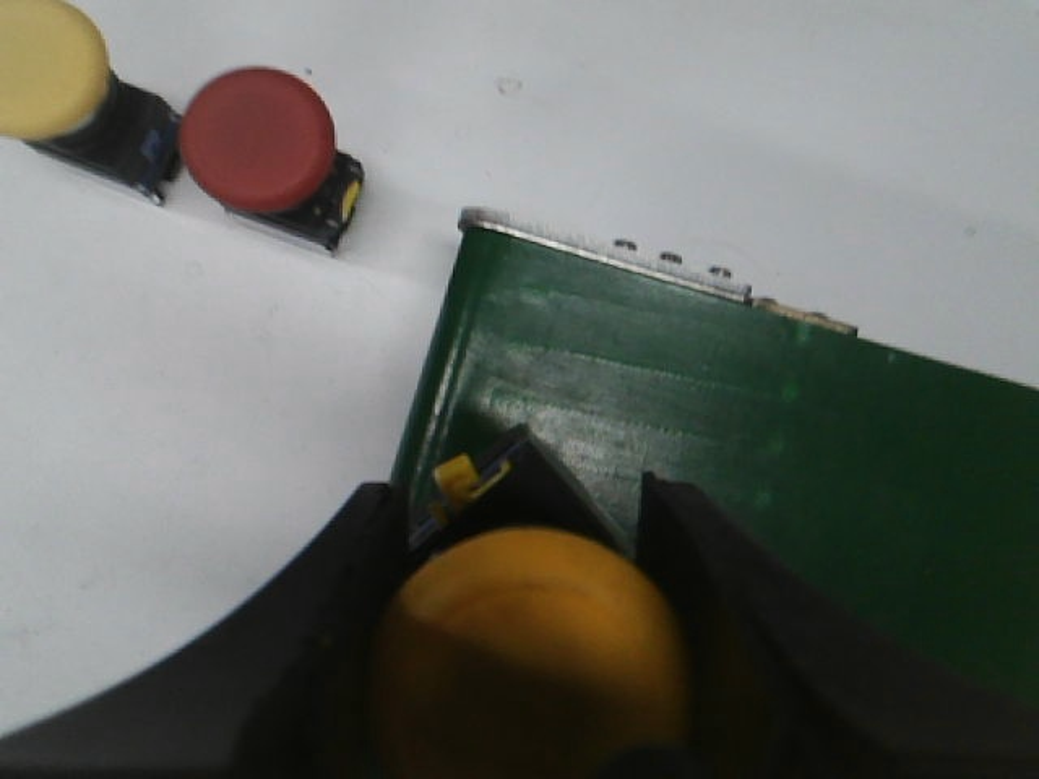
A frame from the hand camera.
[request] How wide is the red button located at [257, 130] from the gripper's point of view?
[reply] around 38 millimetres
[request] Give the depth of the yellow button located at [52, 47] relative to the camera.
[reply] around 202 millimetres
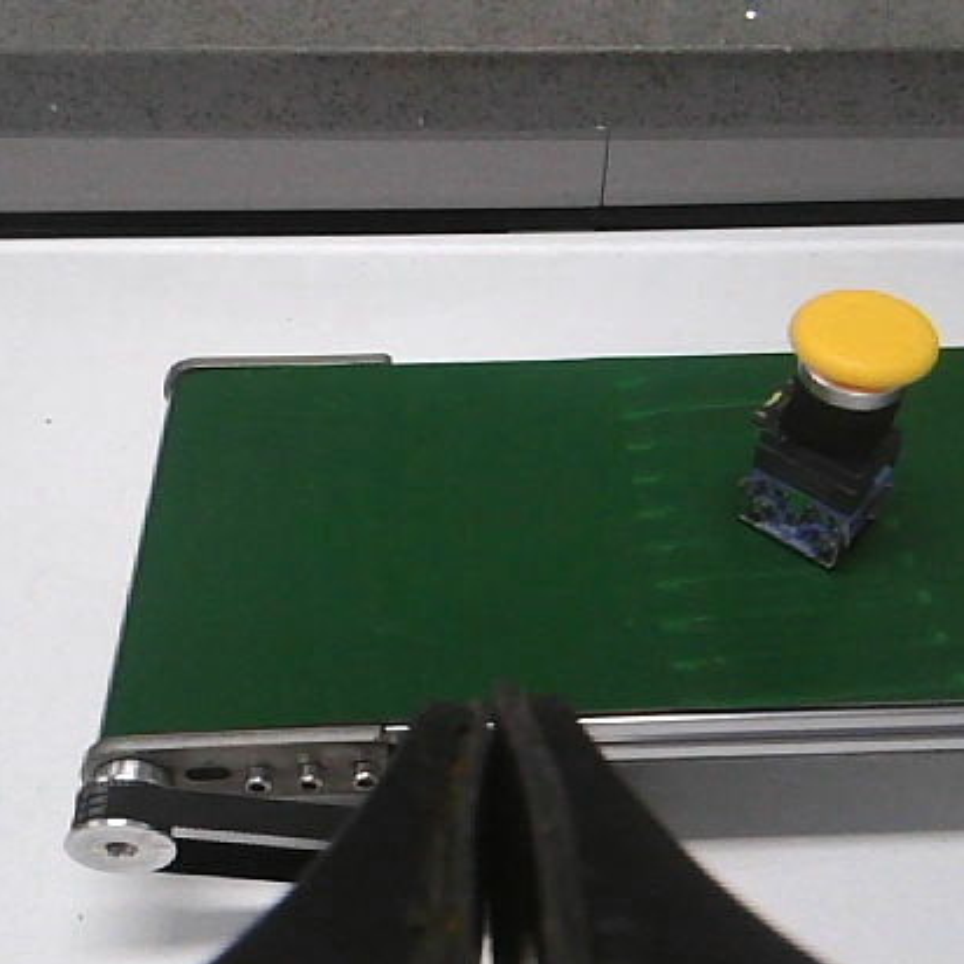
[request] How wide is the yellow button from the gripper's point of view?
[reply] around 38 millimetres
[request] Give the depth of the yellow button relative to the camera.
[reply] around 311 millimetres
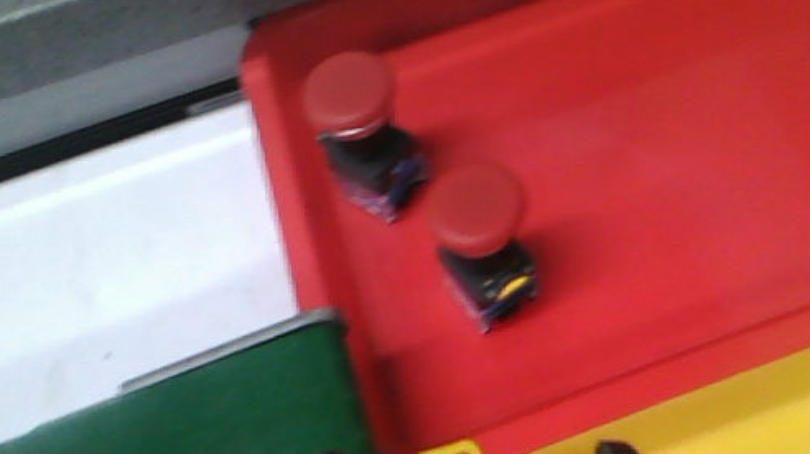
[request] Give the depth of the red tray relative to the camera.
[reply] around 385 millimetres
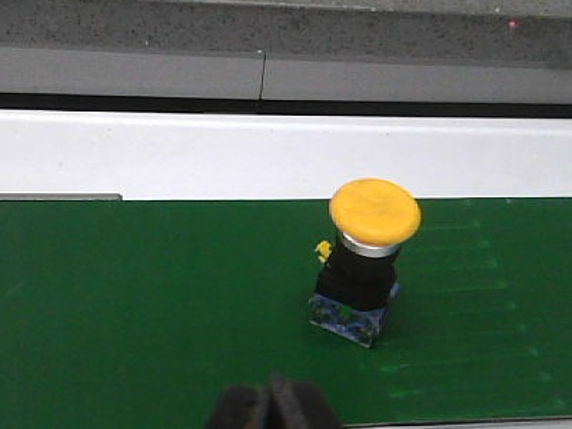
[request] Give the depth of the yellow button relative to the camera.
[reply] around 302 millimetres
